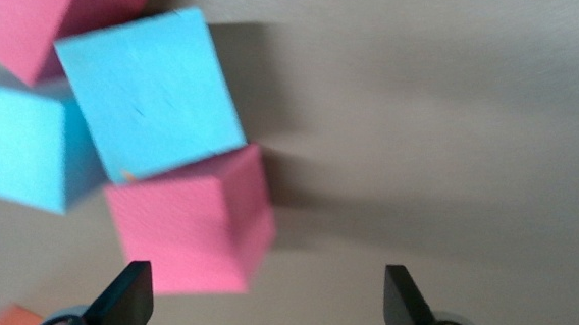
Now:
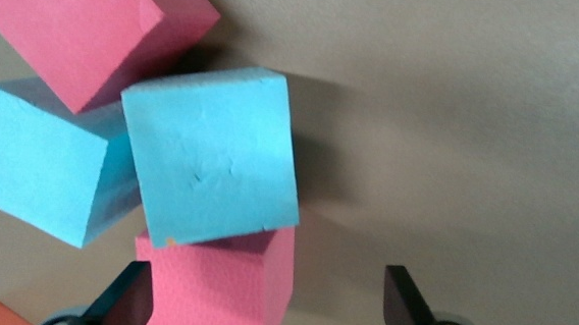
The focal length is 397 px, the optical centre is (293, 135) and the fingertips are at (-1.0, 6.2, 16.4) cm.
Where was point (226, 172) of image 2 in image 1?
[165, 103]
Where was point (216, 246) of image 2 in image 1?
[176, 179]
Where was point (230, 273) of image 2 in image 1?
[195, 204]
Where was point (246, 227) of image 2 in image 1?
[193, 151]
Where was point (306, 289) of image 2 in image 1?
[285, 227]
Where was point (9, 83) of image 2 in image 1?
out of view
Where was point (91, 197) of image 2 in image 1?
[59, 159]
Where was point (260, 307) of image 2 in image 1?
[229, 230]
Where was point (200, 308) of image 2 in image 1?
[176, 244]
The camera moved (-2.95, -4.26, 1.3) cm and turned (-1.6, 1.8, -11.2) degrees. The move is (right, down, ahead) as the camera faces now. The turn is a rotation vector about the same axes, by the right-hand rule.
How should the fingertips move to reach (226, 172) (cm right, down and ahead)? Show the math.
Match in image 1: (165, 103)
Lens distortion: small
With the camera's turn undone = (165, 103) rotated by (1.6, -1.8, 11.2) degrees = (161, 66)
Shift in y = 66 - 172 = -106 px
Pixels from centre = 66 - 135 = -69 px
Depth = (focal length * move down - pixels from centre * move ahead) / shift = (397 * (-4.26) - (-69) * 1.3) / (-106) = (-1691.22 - (-89.7)) / (-106) = -1601.52 / (-106) = 15.1 cm
Right of the camera = (x - centre x) * depth / focal length = (226 - 293) * 15.1 / 397 = -2.5 cm
Down from the camera = (y - centre y) * depth / focal length = (172 - 135) * 15.1 / 397 = 1.4 cm
Offset = (right, down, depth) - fingertips = (-2.5, 1.4, 15.1) - (-1.0, 6.2, 16.4) = (-1.5, -4.8, -1.3) cm
Would the fingertips close on that exact spot? no
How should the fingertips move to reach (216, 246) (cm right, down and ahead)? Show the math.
Match in image 1: (176, 179)
Lens distortion: small
With the camera's turn undone = (176, 179) rotated by (1.6, -1.8, 11.2) degrees = (157, 143)
Shift in y = 143 - 246 = -103 px
Pixels from centre = 143 - 135 = 8 px
Depth = (focal length * move down - pixels from centre * move ahead) / shift = (397 * (-4.26) - 8 * 1.3) / (-103) = (-1691.22 - 10.4) / (-103) = -1701.62 / (-103) = 16.5 cm
Right of the camera = (x - centre x) * depth / focal length = (216 - 293) * 16.5 / 397 = -3.2 cm
Down from the camera = (y - centre y) * depth / focal length = (246 - 135) * 16.5 / 397 = 4.6 cm
Offset = (right, down, depth) - fingertips = (-3.2, 4.6, 16.5) - (-1.0, 6.2, 16.4) = (-2.2, -1.6, 0.1) cm
Would the fingertips close on that exact spot? maybe
